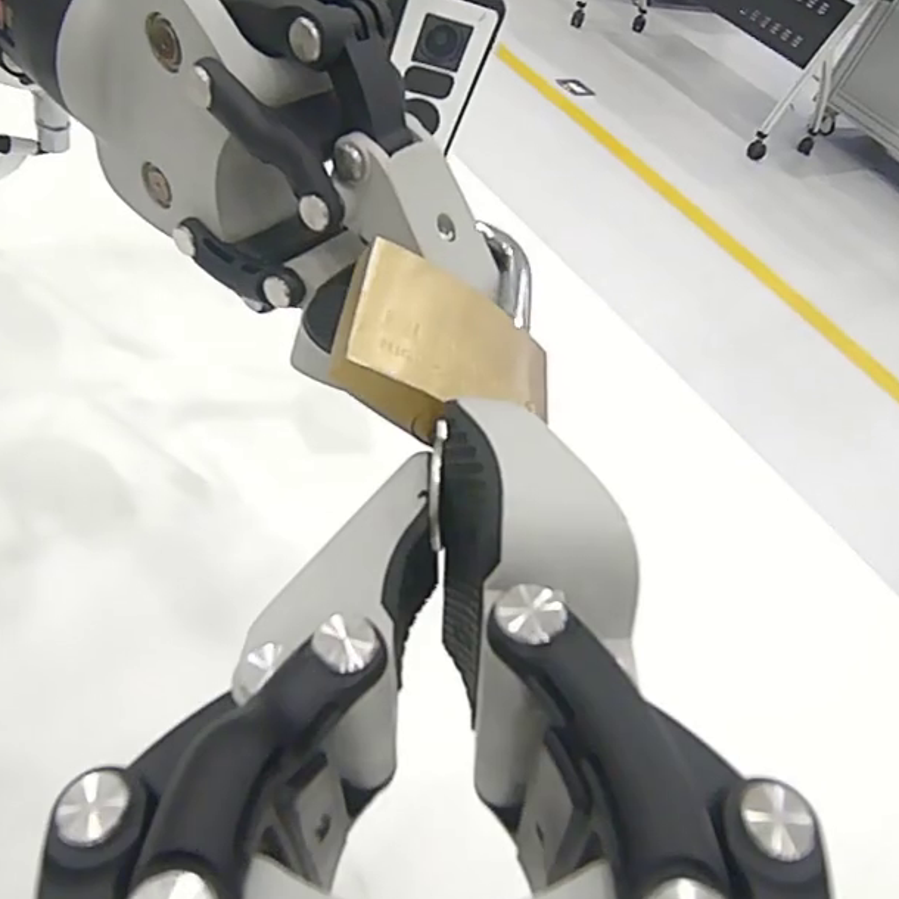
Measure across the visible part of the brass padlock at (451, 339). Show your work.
Physical span ≈ 3.3 cm
Opposite edges: (398, 425), (480, 294)
Span in the image = √((480 − 398)² + (425 − 294)²) = 155 px
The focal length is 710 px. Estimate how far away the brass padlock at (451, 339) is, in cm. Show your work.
Distance from the camera = focal length × physical span ÷ span in the image = 710 × 3.3 ÷ 155 = 15.1 cm
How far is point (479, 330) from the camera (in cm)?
14.8
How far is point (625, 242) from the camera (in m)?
2.002
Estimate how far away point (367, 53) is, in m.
0.146
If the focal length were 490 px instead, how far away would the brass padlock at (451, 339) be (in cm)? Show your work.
Distance from the camera = focal length × physical span ÷ span in the image = 490 × 3.3 ÷ 155 = 10.4 cm
